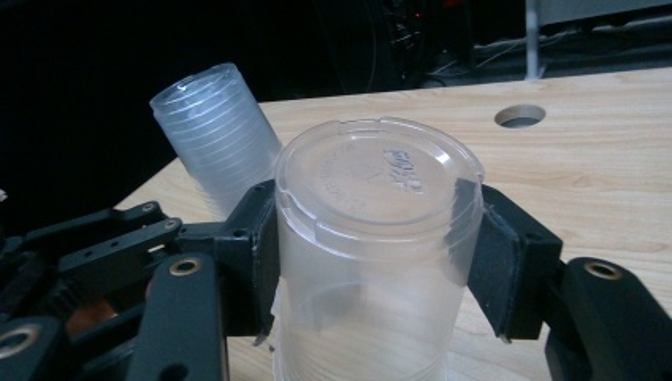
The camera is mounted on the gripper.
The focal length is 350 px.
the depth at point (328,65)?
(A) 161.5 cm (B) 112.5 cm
(A)
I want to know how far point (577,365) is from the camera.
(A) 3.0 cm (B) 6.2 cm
(B)
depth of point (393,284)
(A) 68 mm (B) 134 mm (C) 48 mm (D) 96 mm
(A)
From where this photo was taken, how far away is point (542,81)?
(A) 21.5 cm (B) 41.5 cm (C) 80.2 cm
(B)
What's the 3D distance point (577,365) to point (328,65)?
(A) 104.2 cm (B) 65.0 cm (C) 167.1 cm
(C)
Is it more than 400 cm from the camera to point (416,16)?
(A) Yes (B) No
(B)
